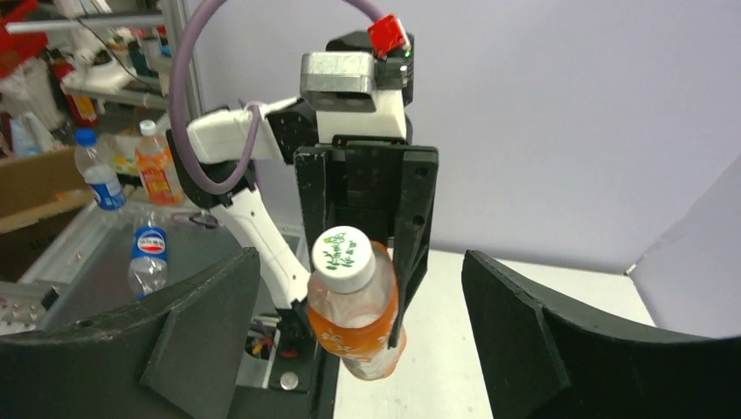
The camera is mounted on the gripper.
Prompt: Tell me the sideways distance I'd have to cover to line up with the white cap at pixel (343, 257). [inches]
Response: left 0.3

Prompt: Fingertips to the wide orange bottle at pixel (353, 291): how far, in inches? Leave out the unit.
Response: 1.7

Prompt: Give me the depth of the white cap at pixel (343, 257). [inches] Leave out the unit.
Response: 7.0

